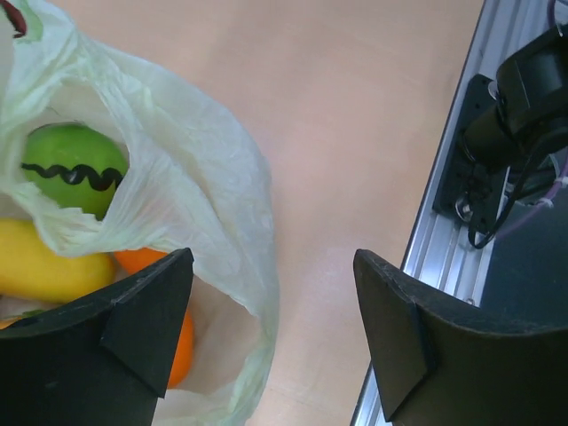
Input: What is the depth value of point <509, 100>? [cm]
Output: I'd estimate 30.4 cm.
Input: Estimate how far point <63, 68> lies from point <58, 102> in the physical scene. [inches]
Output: Around 1.1 in, point to point.
